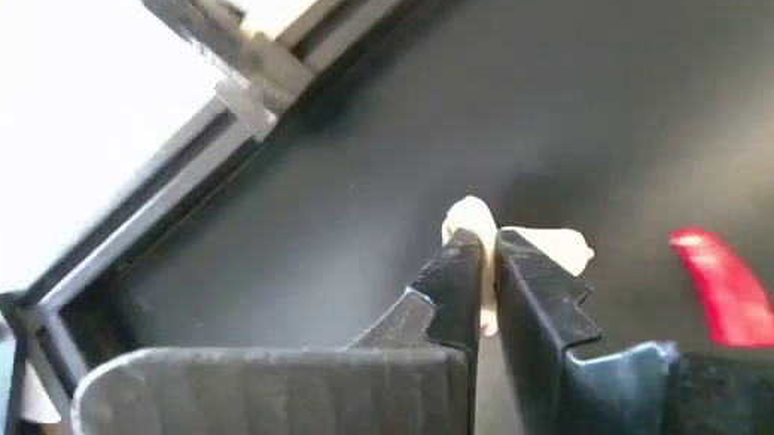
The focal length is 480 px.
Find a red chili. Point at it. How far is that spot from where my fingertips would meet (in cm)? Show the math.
Where the fingertips would meet: pixel (490, 255), depth: about 11.0 cm
Red chili: pixel (744, 322), depth: about 12.3 cm
Forward = object depth - fingertip depth = 12.3 - 11.0 = 1.3 cm
Right of the fingertips: about 6.7 cm
Down from the fingertips: about 2.0 cm
Distance = sqrt(forward^2 + right^2 + down^2) = sqrt(1.3^2 + 6.7^2 + 2.0^2) = 7.1 cm
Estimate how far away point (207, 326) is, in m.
0.172
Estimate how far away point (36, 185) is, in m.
0.190
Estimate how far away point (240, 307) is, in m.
0.169
